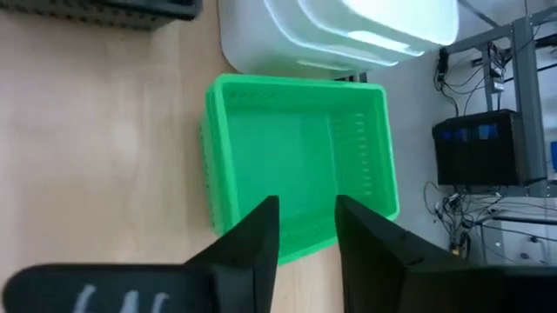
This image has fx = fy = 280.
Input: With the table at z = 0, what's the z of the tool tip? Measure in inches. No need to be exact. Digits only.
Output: 5
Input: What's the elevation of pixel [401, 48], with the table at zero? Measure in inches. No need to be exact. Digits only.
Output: 4
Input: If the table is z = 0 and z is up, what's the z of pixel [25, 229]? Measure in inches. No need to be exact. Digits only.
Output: 0
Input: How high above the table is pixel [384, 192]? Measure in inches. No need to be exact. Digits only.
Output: 2
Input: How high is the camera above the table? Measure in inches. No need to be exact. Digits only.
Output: 8
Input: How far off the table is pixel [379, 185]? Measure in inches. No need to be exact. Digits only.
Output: 2
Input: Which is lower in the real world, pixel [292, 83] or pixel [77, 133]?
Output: pixel [77, 133]
